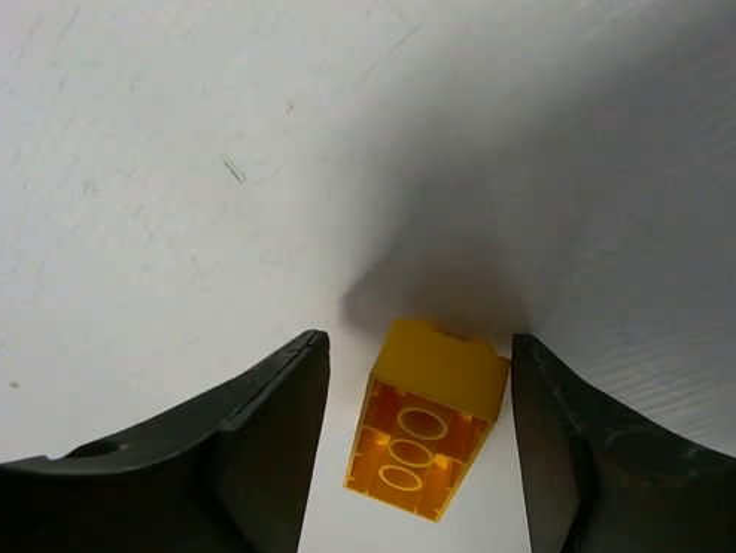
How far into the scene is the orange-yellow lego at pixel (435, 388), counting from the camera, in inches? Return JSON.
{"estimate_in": 5.4}
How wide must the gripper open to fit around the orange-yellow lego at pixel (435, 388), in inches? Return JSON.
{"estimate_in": 1.2}
